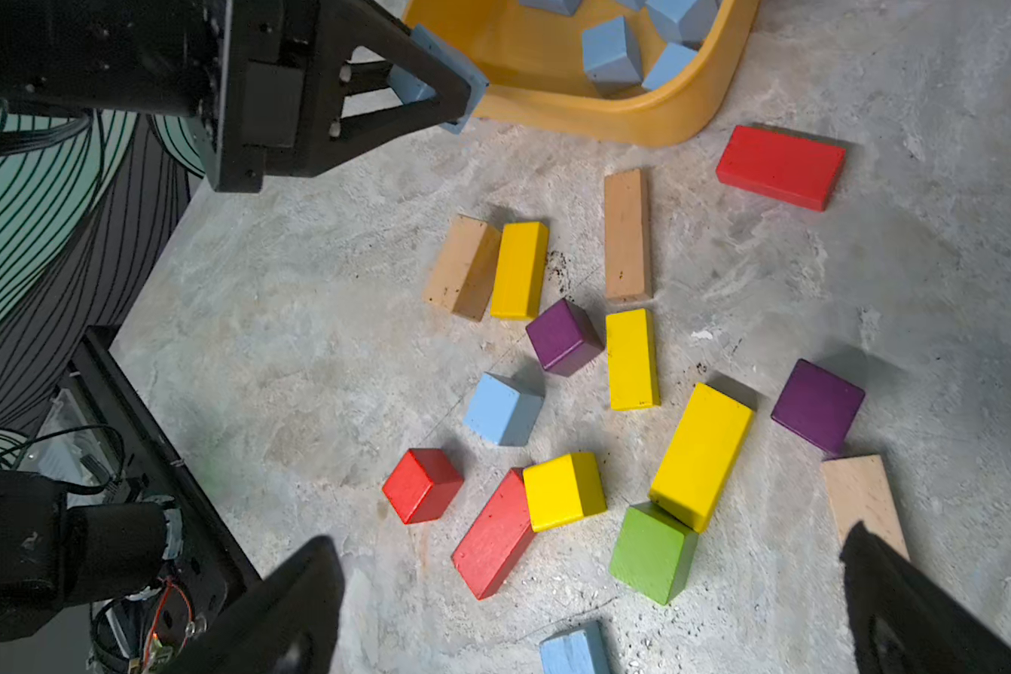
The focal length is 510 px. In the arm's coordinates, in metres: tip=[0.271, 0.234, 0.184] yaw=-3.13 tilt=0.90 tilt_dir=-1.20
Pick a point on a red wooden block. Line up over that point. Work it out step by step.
Red wooden block: at (775, 165)
Going straight down, the gripper lands at: (731, 515)
Error right in the image ~ 0.041 m
Error up in the image ~ 0.165 m
Image right, in the arm's axes = (cos(yaw), sin(yaw)) = (cos(-3.13), sin(-3.13)) = (-1.000, -0.012)
Image up, in the arm's axes = (-sin(yaw), cos(yaw)) = (0.012, -1.000)
Move = error right * image right + error up * image up = 0.041 * (-1.000, -0.012) + 0.165 * (0.012, -1.000) = (-0.039, -0.165) m
New position = tip + move = (0.271, 0.234) + (-0.039, -0.165) = (0.232, 0.069) m
Distance to move = sqrt((-0.039)**2 + (-0.165)**2) = 0.170 m
Lined up before moving (within 0.02 m)? 0.170 >= 0.02, so no
